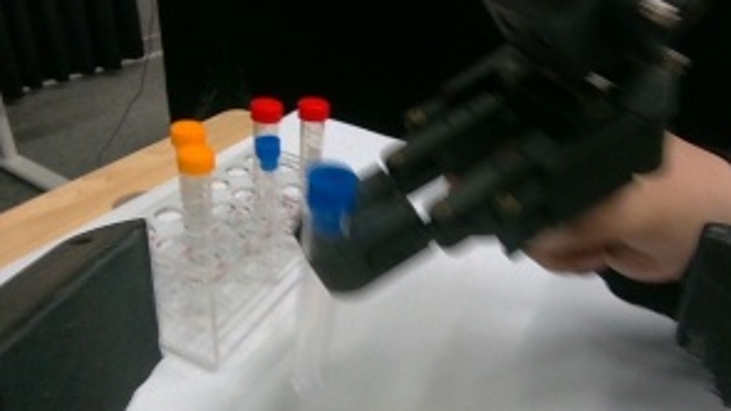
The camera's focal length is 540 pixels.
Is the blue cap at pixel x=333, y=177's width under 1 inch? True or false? true
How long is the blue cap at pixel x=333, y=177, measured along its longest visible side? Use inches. Along its longest axis, the blue cap at pixel x=333, y=177 measures 0.9 inches.
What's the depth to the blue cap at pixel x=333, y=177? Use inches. In this image, the depth of the blue cap at pixel x=333, y=177 is roughly 7.0 inches.
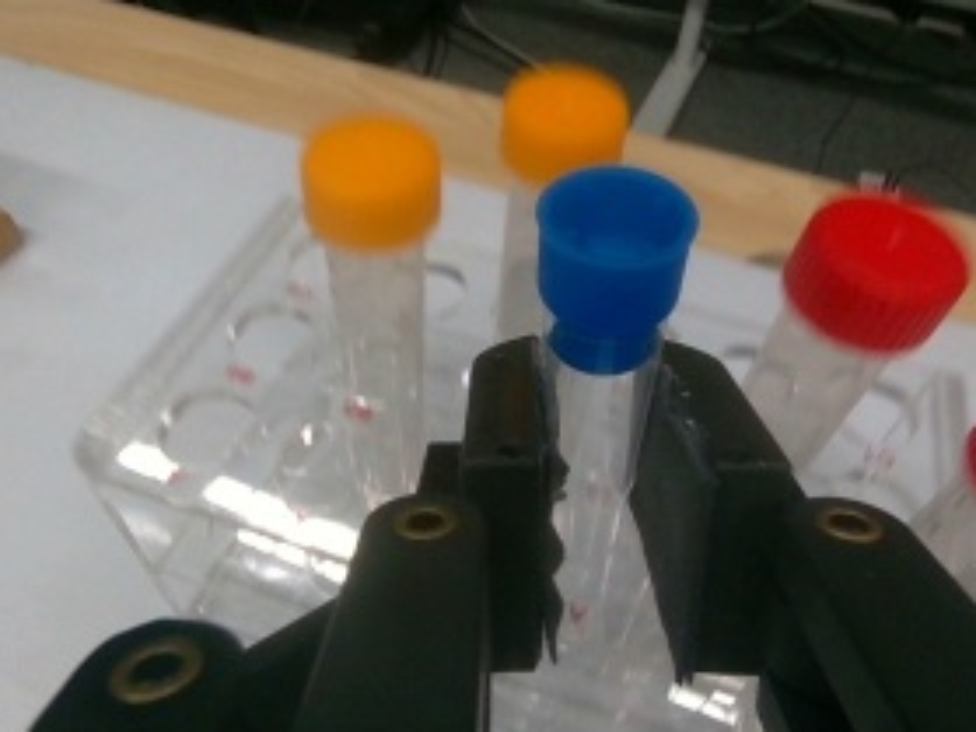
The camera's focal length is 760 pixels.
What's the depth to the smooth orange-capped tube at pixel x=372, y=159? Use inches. In this image, the depth of the smooth orange-capped tube at pixel x=372, y=159 is roughly 4.4 inches.
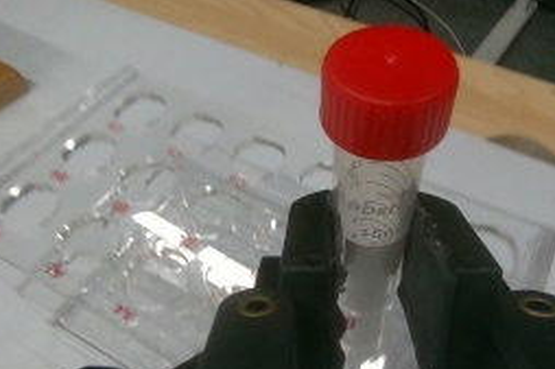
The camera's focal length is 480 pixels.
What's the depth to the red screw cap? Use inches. In this image, the depth of the red screw cap is roughly 2.2 inches.
